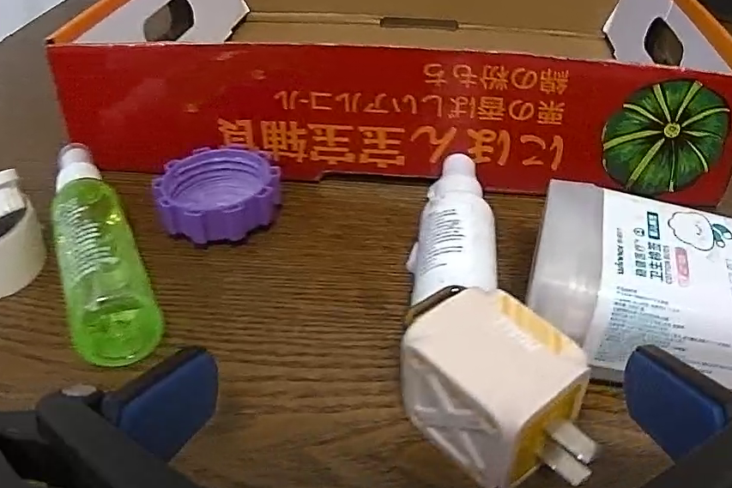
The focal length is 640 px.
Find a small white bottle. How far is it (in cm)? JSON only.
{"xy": [457, 245], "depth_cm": 21.4}
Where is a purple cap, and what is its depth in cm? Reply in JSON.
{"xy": [214, 191], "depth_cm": 25.8}
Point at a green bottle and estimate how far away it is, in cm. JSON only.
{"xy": [109, 300], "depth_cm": 18.5}
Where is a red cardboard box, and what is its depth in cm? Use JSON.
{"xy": [385, 56], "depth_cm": 25.1}
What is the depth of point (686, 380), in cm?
10.9
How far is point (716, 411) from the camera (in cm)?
9.6
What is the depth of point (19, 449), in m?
0.078
